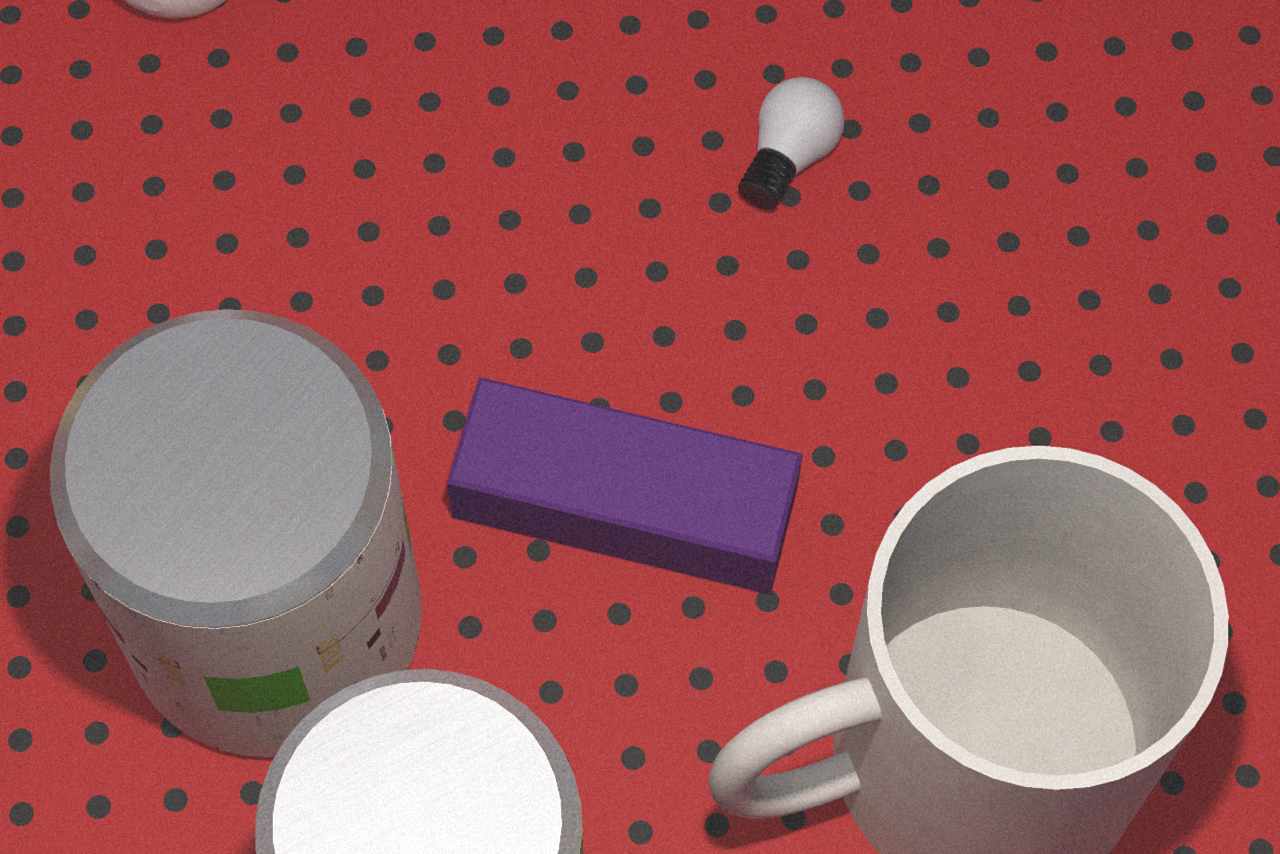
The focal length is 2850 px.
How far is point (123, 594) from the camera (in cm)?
60.5
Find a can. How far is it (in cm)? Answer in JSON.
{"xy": [238, 522], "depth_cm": 60.8}
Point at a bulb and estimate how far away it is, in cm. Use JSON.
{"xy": [791, 137], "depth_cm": 74.7}
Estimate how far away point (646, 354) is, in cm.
74.4
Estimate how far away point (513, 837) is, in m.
0.570
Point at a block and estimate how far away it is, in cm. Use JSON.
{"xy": [624, 485], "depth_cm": 70.2}
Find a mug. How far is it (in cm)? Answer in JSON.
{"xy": [1010, 663], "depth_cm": 70.8}
